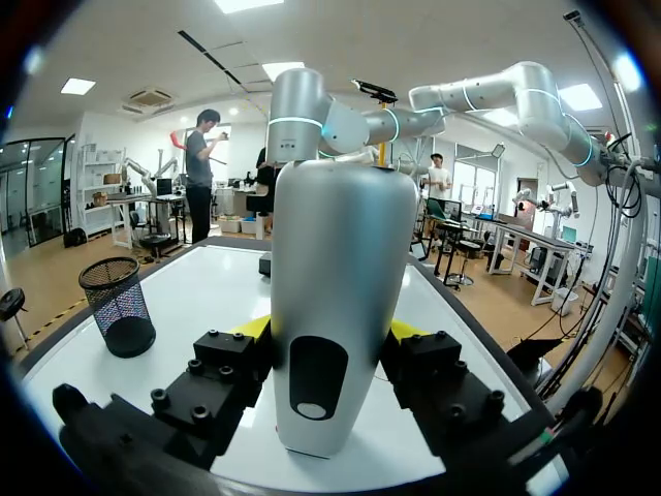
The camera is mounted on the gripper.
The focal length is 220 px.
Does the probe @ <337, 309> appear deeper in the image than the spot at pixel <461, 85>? Nope.
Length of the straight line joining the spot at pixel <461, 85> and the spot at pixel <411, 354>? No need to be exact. 0.67 m.
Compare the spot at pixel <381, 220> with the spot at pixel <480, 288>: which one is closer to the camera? The spot at pixel <381, 220>.
